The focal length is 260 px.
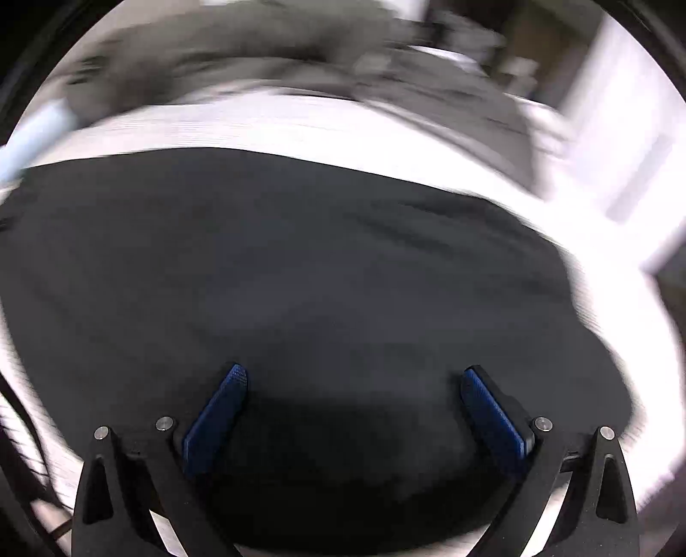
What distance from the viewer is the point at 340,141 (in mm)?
328

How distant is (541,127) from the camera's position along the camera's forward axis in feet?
2.56

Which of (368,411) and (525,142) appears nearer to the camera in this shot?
(368,411)

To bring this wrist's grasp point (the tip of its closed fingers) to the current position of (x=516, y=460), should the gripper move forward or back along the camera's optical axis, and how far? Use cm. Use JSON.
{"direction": "back", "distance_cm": 7.3}

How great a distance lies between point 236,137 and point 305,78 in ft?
0.94

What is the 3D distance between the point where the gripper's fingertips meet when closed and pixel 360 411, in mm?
25

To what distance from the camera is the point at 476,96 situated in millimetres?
511

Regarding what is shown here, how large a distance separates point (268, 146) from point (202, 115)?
219 mm

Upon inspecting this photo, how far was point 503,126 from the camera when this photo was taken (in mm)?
478

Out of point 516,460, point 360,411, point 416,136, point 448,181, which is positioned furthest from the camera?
point 416,136

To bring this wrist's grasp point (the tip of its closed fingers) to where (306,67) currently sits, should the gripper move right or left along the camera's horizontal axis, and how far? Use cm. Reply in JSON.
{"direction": "left", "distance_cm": 10.5}

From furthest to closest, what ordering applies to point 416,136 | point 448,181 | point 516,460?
1. point 416,136
2. point 448,181
3. point 516,460

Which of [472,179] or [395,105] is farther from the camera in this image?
[395,105]

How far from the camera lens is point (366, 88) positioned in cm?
45.2

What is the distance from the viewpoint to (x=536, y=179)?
0.38 meters

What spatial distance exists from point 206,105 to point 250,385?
567 millimetres

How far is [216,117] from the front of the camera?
344mm

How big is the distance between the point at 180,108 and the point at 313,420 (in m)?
0.62

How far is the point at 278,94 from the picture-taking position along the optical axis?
43.6 cm

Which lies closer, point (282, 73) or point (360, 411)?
point (360, 411)

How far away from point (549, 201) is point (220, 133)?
56.3 cm

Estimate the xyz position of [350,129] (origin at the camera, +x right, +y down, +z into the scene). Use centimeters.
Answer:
(0.0, -25.5, 36.0)

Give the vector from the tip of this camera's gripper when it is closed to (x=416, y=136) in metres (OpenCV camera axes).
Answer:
(0.113, -0.308, 0.268)

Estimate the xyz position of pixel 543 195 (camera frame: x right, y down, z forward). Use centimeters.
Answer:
(35.4, -17.8, 36.7)

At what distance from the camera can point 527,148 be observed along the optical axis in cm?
43.5

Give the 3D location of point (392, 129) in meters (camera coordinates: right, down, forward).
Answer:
(0.073, -0.283, 0.396)

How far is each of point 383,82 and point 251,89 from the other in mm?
300
